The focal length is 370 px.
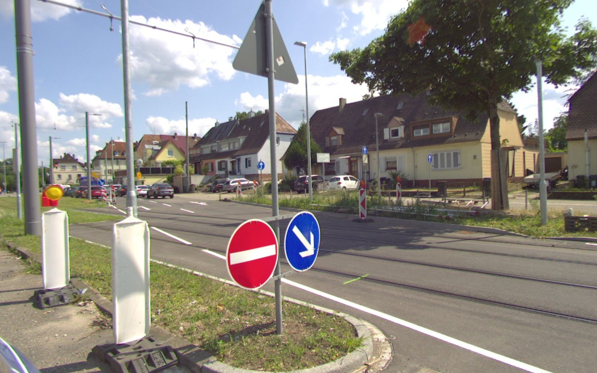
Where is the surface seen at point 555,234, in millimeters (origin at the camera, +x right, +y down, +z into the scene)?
(6086, 1103, 8490)

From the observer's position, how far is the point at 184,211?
827 inches

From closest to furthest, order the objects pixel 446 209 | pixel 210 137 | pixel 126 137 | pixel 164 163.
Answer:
1. pixel 126 137
2. pixel 446 209
3. pixel 210 137
4. pixel 164 163

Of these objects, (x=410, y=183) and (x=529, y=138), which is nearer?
(x=410, y=183)

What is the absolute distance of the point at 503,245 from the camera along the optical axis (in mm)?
7814

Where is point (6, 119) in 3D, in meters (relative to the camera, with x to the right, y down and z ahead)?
(-25.64, -5.72, 33.32)

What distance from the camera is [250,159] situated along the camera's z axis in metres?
49.3

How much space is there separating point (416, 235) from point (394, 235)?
0.60 m

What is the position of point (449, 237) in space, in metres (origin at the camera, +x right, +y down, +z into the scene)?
(3.74, 1.22, 9.01)

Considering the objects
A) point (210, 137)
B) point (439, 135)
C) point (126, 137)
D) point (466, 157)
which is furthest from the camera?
point (210, 137)

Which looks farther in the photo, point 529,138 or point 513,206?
point 529,138

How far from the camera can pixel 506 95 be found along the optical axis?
1692 cm

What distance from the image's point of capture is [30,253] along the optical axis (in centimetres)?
787

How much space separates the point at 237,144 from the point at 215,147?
6.56 meters

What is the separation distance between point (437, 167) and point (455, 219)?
1968 cm

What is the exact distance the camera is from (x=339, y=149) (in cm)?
3747

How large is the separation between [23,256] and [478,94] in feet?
51.8

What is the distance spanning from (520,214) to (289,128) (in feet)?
140

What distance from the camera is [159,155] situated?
246 feet

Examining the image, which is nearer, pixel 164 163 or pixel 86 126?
pixel 86 126

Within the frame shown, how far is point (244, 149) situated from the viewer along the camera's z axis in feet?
169

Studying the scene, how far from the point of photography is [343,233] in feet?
33.9

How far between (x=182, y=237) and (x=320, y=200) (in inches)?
379
